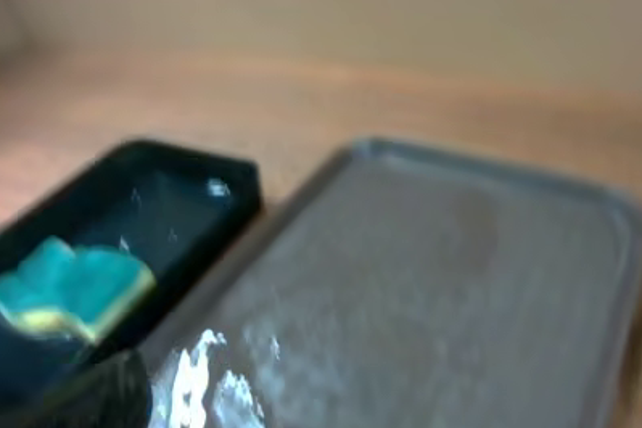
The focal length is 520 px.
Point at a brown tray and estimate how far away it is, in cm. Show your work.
Position in the image: (395, 341)
Edge pixels: (176, 308), (633, 308)
Size in the image = 633 - 176 = 457 px
Real size ≈ 33.4 cm
Depth = focal length × real size / size in the image = 520 × 33.4 / 457 = 38.0 cm
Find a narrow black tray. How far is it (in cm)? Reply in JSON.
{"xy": [163, 203], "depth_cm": 51.7}
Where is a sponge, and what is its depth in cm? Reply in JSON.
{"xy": [73, 288], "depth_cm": 39.1}
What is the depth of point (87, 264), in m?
0.409
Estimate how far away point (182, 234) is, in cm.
47.8
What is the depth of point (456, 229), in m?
0.444
